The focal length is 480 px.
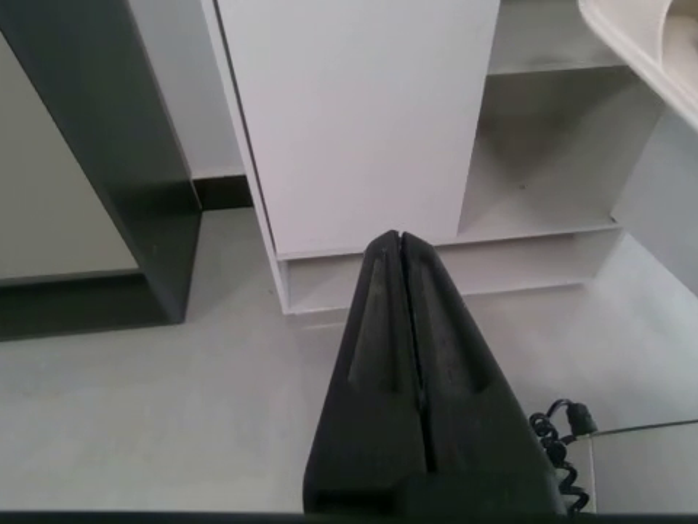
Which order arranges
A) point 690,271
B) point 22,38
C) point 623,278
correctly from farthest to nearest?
point 623,278
point 690,271
point 22,38

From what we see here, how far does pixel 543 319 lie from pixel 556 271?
0.07 meters

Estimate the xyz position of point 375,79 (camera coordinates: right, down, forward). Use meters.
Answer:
(0.022, -0.152, 0.398)

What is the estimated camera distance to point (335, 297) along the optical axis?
64.5cm

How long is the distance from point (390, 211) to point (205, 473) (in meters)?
0.35

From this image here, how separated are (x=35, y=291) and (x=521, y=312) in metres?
0.64

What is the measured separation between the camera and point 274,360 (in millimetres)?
606

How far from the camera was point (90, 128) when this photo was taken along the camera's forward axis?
1.454ft

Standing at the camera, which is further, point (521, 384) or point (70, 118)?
point (521, 384)

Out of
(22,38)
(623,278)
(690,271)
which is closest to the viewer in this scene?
(22,38)

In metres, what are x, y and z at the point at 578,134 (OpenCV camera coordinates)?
(0.305, -0.169, 0.626)

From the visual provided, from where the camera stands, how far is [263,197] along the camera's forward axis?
0.48 m

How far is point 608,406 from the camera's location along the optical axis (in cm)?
55.1

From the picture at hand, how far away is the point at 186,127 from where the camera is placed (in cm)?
67.4

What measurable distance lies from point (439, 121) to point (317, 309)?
1.004ft

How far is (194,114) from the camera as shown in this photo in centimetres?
65.8

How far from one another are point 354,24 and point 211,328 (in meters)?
0.43

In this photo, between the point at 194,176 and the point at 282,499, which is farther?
the point at 194,176

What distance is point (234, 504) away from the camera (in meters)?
0.50

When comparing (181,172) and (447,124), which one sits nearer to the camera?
(447,124)

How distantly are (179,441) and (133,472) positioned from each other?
55 millimetres

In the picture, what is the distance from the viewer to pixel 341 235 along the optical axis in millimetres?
531

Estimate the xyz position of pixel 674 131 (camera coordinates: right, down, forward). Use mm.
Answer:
(317, -127, 454)
